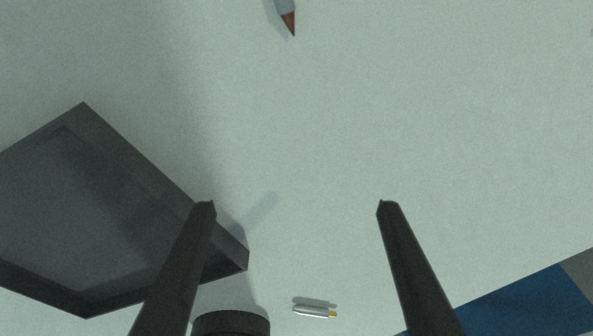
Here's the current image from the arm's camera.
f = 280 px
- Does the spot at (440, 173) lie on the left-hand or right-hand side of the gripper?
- Right, that's it.
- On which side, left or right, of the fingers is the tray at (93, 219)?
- Hmm, left.
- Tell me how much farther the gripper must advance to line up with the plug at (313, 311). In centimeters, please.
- 5.0cm from the fingertips.
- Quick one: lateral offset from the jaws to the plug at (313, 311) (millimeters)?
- 18mm right, approximately.
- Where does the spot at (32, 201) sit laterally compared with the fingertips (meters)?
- I'd say 0.170m left.
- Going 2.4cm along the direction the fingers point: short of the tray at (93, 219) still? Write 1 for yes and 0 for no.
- 1
